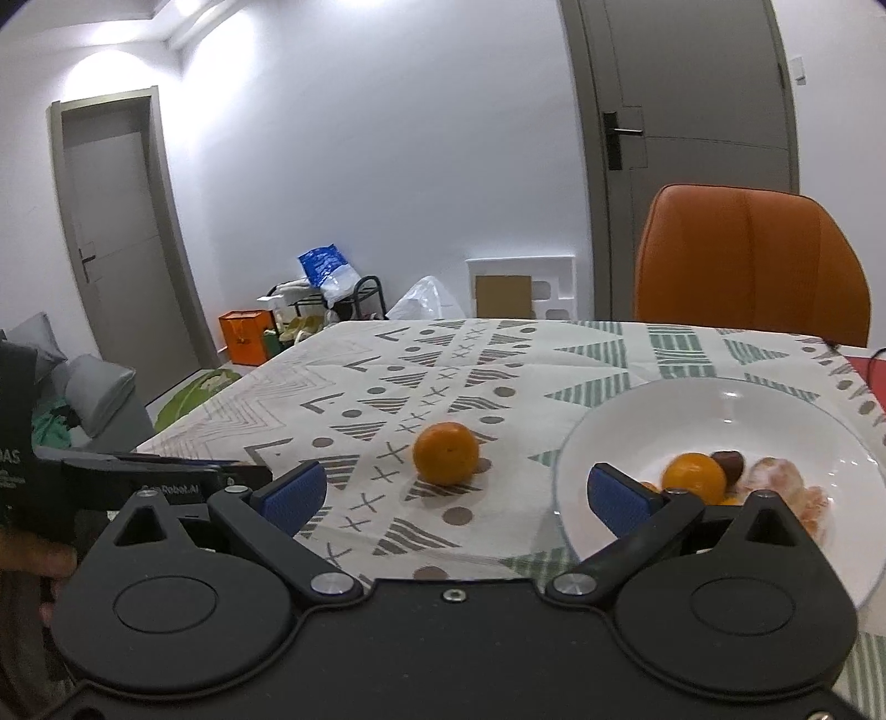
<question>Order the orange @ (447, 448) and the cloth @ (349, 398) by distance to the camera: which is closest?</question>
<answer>the orange</answer>
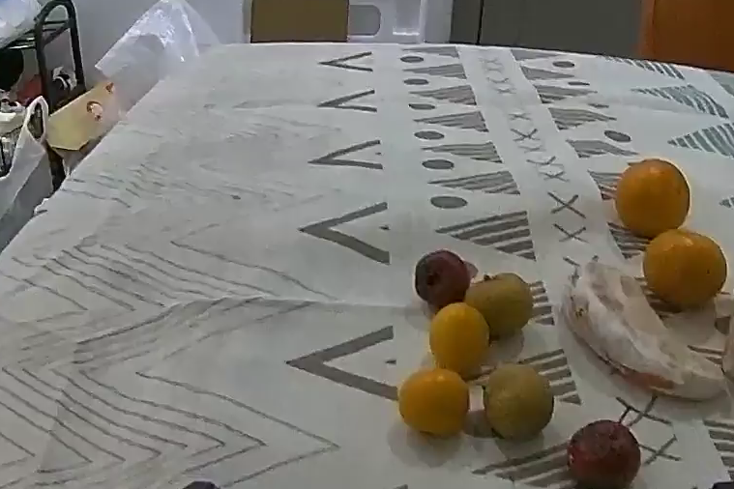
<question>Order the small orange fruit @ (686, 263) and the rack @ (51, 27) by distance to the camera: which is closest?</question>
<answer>the small orange fruit</answer>
